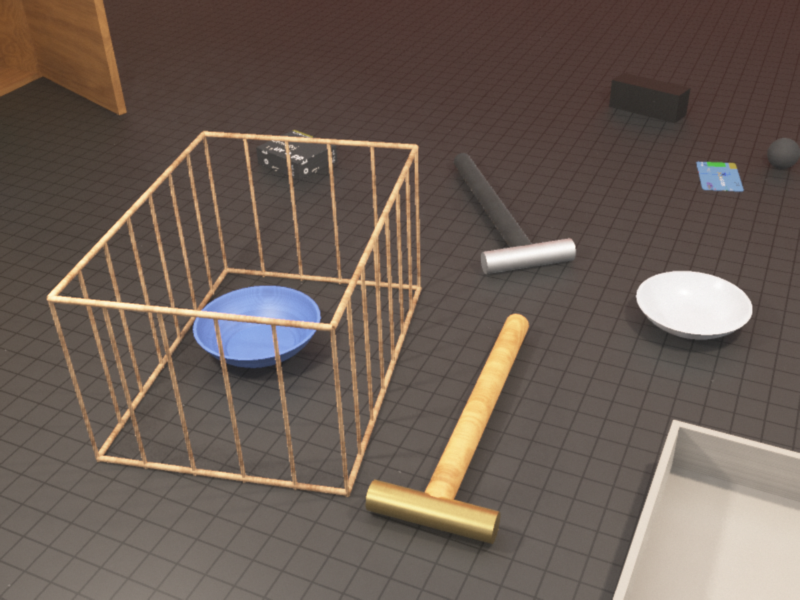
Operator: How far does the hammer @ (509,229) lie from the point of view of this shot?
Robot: Approx. 1.116m.
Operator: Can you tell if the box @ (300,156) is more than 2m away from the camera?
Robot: No.
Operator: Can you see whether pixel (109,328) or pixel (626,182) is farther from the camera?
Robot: Pixel (626,182).
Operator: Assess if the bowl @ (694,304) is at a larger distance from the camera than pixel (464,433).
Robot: Yes.
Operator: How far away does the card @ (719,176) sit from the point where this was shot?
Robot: Approx. 1.264m.
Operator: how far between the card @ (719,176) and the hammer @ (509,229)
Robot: Approx. 0.356m.
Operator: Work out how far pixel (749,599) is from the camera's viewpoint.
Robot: Approx. 0.687m.
